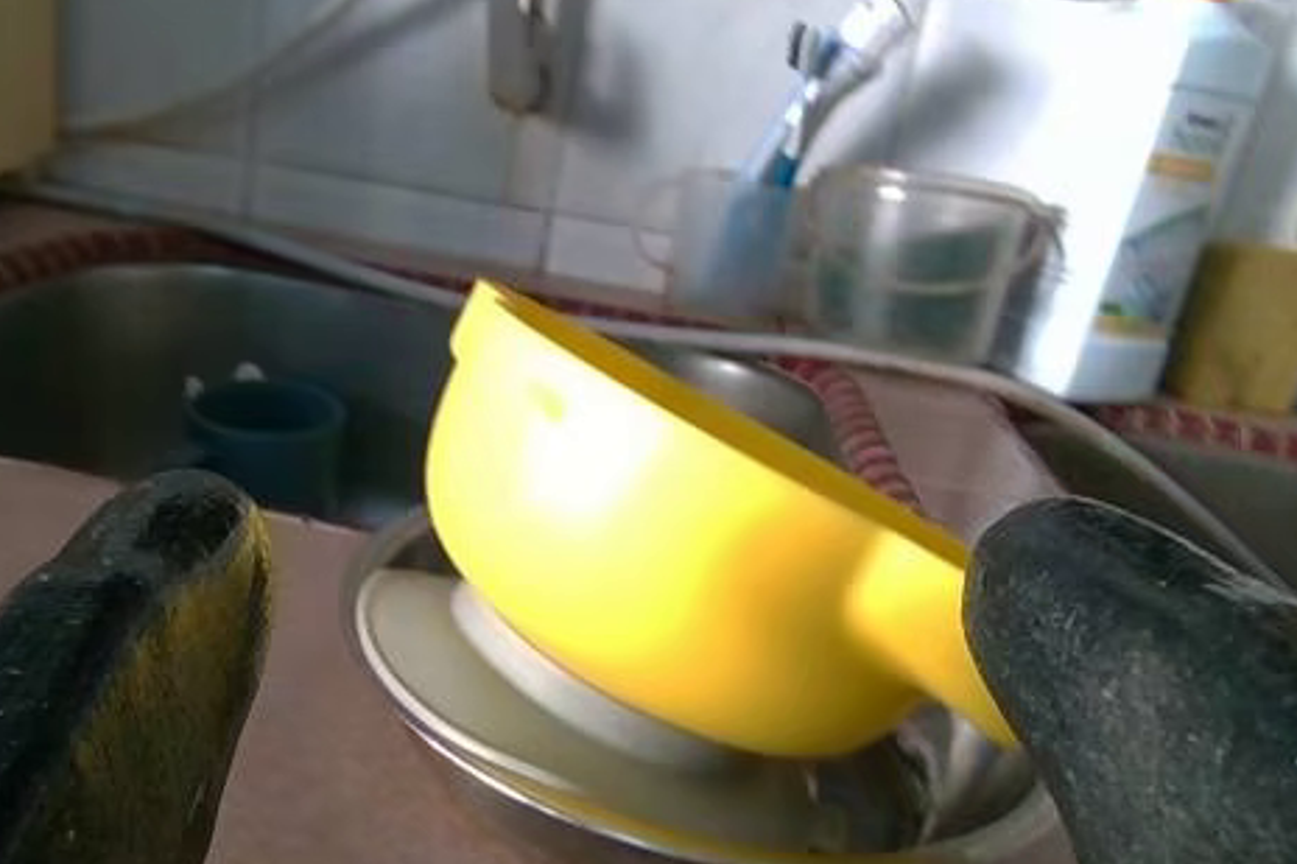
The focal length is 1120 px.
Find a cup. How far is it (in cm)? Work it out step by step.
Location: (264, 437)
Edge pixels: (186, 431), (339, 453)
Apparent span = √((339 - 186)² + (453 - 431)²) = 155 px
Physical span ≈ 7.6 cm
Distance = focal length × physical span / apparent span = 1120 × 7.6 / 155 = 54.9 cm
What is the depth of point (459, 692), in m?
0.193
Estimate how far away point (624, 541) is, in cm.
17.6
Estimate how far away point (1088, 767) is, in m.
0.084
